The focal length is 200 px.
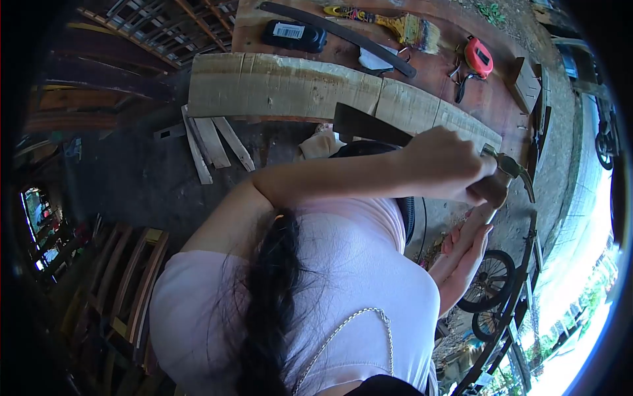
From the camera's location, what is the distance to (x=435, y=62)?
0.26 meters

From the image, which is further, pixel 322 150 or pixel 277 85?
pixel 322 150

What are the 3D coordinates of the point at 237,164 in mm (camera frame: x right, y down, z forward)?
(-567, -251, 1303)

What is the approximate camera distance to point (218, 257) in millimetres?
137

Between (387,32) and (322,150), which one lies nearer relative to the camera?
(387,32)

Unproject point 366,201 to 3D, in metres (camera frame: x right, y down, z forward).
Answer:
(0.072, 0.000, 0.303)

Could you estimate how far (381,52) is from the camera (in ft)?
0.86

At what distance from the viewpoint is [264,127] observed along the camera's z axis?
1.16 m

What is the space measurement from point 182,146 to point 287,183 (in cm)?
143.2

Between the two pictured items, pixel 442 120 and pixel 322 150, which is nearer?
pixel 442 120

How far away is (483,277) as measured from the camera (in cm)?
119.7

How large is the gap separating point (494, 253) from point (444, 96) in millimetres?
2020

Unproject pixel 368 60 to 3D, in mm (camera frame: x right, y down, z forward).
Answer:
(79, -227, 262)

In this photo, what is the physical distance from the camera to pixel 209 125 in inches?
42.40

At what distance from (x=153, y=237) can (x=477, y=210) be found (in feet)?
7.26

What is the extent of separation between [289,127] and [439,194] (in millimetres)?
1109

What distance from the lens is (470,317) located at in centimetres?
155.2

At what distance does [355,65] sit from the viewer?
274 millimetres

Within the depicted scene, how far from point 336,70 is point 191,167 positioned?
144.1 centimetres

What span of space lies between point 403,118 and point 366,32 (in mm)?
167

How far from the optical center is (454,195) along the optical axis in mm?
176
